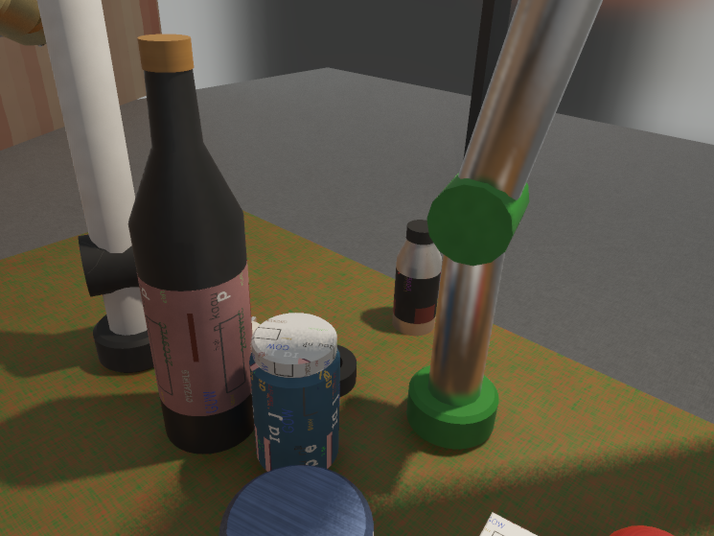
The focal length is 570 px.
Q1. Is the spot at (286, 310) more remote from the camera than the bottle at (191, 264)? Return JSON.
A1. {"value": true}

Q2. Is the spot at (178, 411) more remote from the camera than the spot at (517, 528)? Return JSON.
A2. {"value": true}

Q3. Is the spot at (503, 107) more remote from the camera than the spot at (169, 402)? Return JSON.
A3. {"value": false}

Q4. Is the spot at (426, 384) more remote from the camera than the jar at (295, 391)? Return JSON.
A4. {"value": true}

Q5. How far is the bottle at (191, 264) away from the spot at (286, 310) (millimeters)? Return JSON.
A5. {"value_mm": 268}

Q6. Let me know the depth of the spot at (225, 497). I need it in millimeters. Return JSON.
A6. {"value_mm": 414}

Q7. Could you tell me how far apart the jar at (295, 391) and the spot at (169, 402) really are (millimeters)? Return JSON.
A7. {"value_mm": 114}

